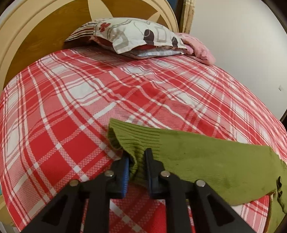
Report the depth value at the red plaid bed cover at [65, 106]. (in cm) 14.4 cm
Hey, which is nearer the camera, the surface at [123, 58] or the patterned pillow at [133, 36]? the patterned pillow at [133, 36]
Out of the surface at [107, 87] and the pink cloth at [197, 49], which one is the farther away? the pink cloth at [197, 49]
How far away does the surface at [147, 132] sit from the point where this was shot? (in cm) 13.1 cm
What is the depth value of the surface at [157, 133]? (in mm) 133 mm
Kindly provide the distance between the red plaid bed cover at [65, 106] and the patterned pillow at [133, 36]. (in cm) 23.0 cm
